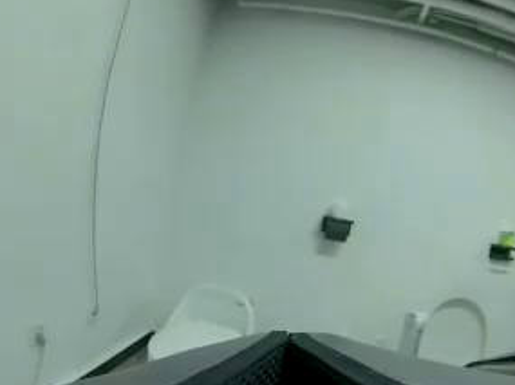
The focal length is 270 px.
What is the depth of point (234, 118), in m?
1.707
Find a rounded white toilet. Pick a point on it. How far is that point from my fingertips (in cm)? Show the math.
Where the fingertips would meet: at (299, 324), depth ≈ 11.0 cm
Rounded white toilet: at (199, 320), depth ≈ 127.0 cm
Ahead = object depth - fingertip depth = 127.0 - 11.0 = 116.0 cm
Right of the fingertips ≈ -41.4 cm
Down from the fingertips ≈ 55.6 cm
Straight-line distance = √(ahead² + right² + down²) = √(116.0² + (-41.4)² + 55.6²) = 135.1 cm
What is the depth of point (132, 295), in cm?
142.4
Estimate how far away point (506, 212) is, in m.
1.485
